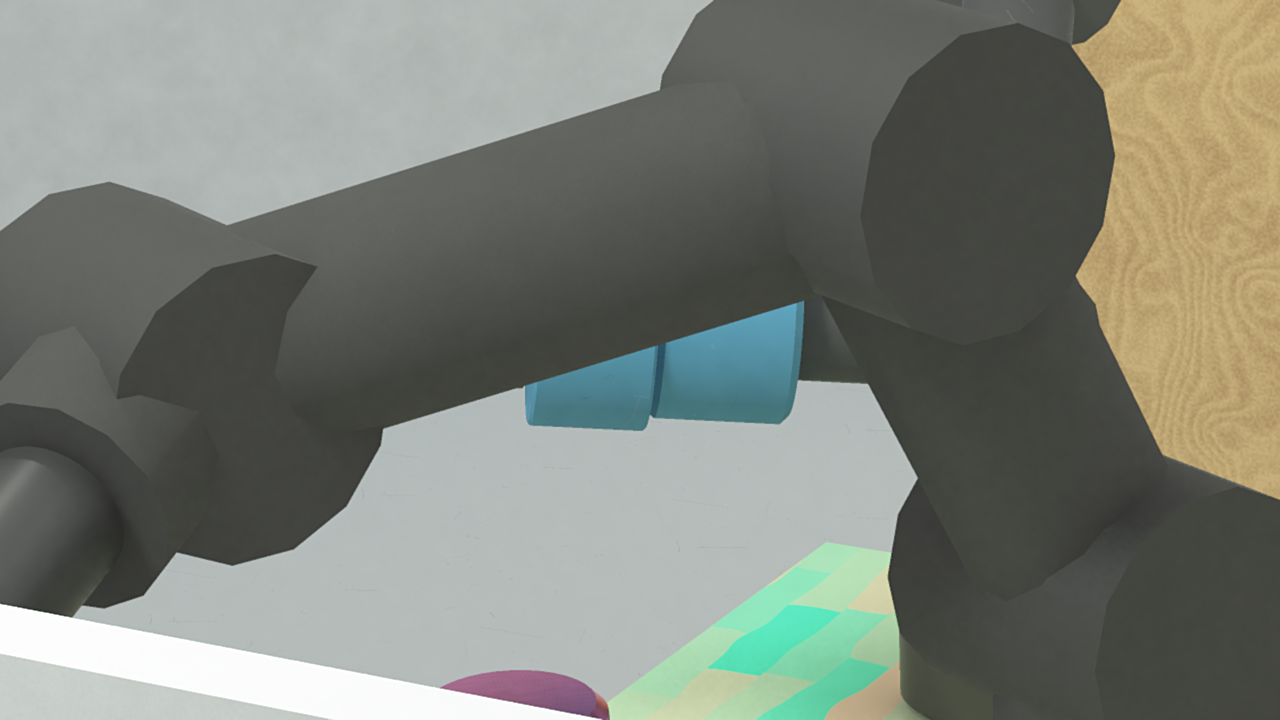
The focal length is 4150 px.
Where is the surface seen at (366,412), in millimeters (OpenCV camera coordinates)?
(-77, 15, 1174)

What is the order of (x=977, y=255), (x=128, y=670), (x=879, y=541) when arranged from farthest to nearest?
1. (x=879, y=541)
2. (x=977, y=255)
3. (x=128, y=670)

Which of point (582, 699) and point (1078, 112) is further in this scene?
point (582, 699)

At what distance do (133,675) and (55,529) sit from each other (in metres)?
0.338

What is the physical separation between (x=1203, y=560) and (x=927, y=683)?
439mm

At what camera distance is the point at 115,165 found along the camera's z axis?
14.042 ft

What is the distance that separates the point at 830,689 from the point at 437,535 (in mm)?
2133

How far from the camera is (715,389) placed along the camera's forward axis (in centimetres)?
144.5

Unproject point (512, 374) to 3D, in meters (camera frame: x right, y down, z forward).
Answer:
(-0.036, 0.004, 1.172)

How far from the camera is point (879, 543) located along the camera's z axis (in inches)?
147.41

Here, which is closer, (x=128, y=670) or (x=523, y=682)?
(x=128, y=670)

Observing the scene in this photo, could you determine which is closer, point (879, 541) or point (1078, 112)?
point (1078, 112)

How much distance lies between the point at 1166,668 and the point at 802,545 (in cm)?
252.8

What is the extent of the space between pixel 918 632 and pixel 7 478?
30.6cm

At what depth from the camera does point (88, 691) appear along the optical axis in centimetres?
78.4

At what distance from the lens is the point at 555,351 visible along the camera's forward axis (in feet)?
3.826

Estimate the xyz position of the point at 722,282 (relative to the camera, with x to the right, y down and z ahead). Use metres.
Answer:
(0.023, -0.022, 1.154)

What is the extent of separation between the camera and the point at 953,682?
1640 millimetres

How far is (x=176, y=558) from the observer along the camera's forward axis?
3781mm

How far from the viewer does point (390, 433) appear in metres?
4.079

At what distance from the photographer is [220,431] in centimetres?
115.6

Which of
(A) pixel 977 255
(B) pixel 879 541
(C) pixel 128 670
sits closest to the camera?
(C) pixel 128 670

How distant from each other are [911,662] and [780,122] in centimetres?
55.3
